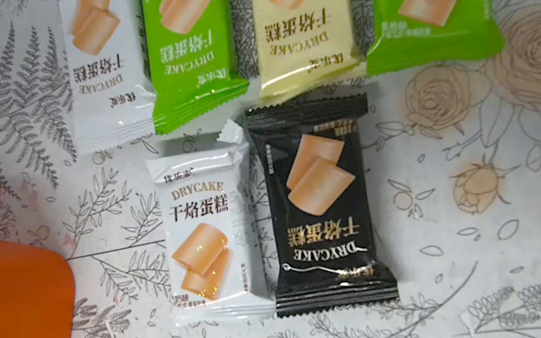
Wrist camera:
Measured from the camera, the surface at (x=31, y=93) sits behind the surface at (x=386, y=256) by 71 mm.
For the surface at (x=54, y=188) versus the surface at (x=337, y=4), the deeper object is the surface at (x=54, y=188).
Between the surface at (x=257, y=105) and the surface at (x=370, y=293), the lens is nearest to the surface at (x=370, y=293).
The surface at (x=372, y=113) has a depth from the camera of 201 mm.
The estimated distance from the surface at (x=54, y=188) to the surface at (x=31, y=93) is 56 mm.
distance from the surface at (x=370, y=293) to the surface at (x=372, y=113) is roughly 74 mm
